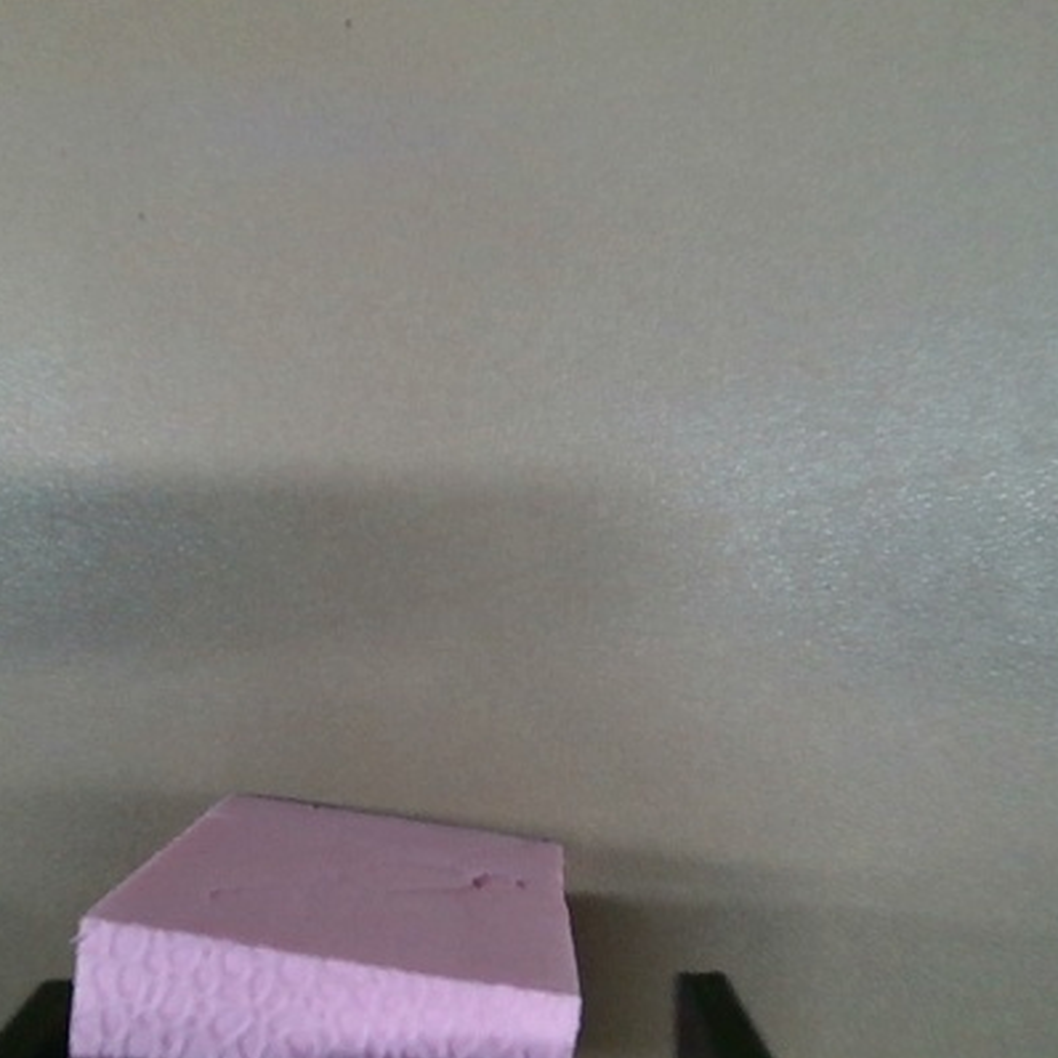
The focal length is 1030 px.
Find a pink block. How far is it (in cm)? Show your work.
Position in the image: (328, 998)
Edges: (73, 1024), (578, 1024)
Apparent span = 578 − 73 = 505 px
Actual span ≈ 6.0 cm
Distance = focal length × actual span ÷ apparent span = 1030 × 6.0 ÷ 505 = 12.2 cm
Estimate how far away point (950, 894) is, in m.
0.174
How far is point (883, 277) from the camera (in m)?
0.167
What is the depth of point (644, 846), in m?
0.178
